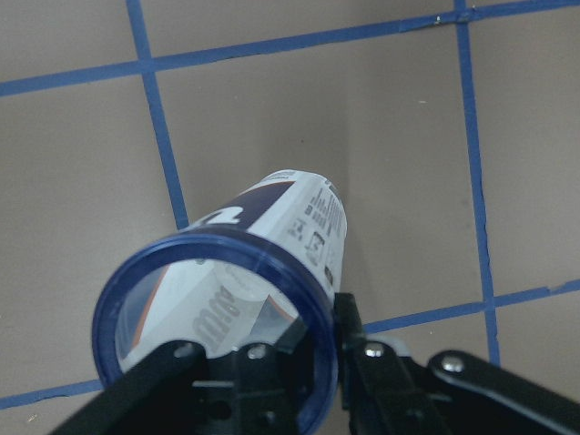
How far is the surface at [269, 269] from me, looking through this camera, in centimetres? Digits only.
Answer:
12.8
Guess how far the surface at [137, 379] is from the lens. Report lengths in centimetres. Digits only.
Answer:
9.9
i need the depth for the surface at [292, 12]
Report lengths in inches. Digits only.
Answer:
12.4
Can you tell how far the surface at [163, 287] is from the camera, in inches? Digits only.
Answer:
6.9
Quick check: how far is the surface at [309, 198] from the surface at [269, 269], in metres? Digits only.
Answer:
0.091
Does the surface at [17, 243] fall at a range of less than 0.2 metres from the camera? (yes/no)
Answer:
No.
